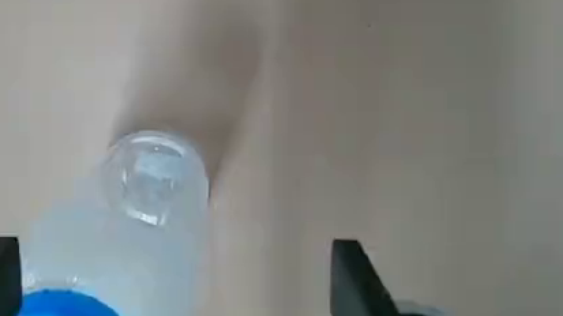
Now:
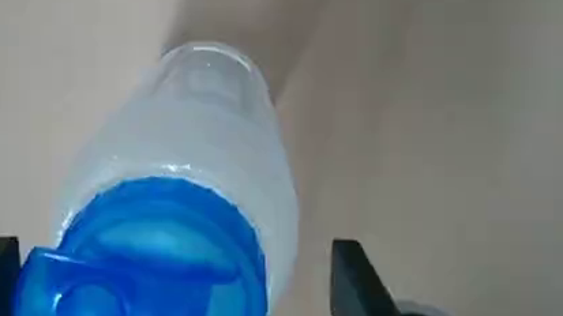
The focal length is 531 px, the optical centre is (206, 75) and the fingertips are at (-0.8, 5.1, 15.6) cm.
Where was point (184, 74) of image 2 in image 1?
[127, 161]
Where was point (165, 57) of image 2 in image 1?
[112, 147]
